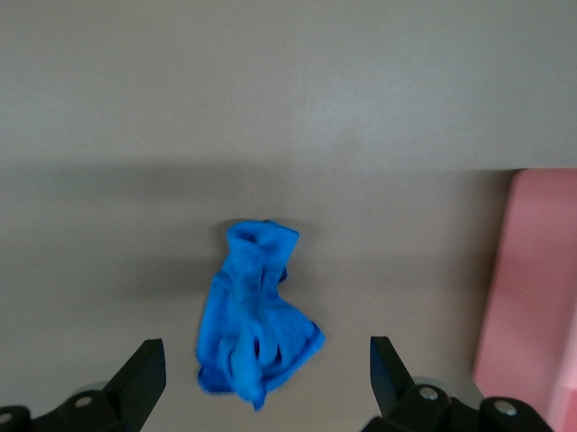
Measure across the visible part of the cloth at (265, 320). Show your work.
Actual span ≈ 13.3 cm
Edge pixels: (243, 399), (291, 229)
Span in pixels = √((291 − 243)² + (399 − 229)²) = 177 px
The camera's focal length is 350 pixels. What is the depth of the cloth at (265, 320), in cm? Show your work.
Distance from the camera = focal length × actual span ÷ span in pixels = 350 × 13.3 ÷ 177 = 26.3 cm
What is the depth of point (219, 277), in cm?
27.7
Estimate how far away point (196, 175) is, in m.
0.275
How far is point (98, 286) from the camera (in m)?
0.289
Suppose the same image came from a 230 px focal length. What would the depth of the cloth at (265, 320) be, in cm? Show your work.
Distance from the camera = focal length × actual span ÷ span in pixels = 230 × 13.3 ÷ 177 = 17.3 cm
